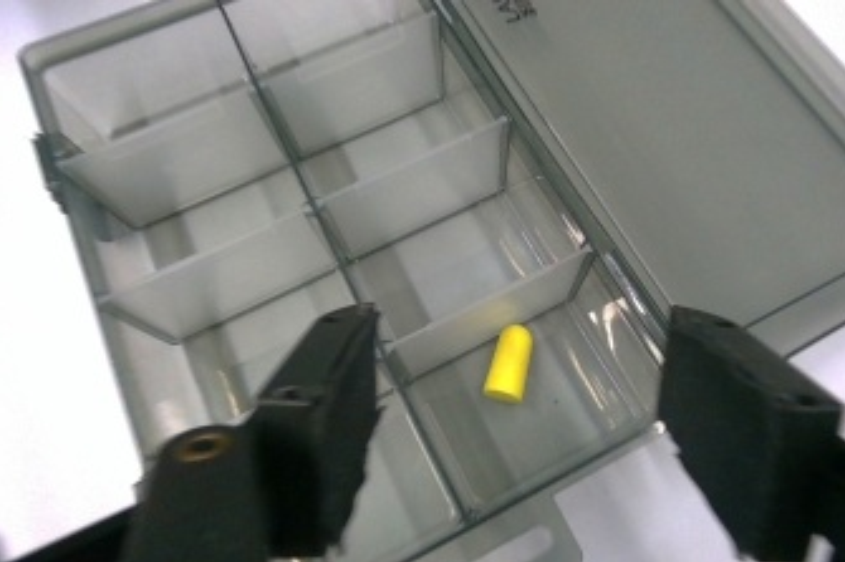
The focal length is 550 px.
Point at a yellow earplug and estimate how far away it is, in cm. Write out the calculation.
Pixel: (508, 369)
Endpoints: (502, 401), (517, 325)
Apparent size = sqrt((517 - 502)^2 + (401 - 325)^2) = 77 px
True size: about 2.5 cm
Distance from the camera = focal length * true size / apparent size = 550 * 2.5 / 77 = 17.9 cm
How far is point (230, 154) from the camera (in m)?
0.190
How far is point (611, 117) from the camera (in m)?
0.200
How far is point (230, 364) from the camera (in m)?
0.183
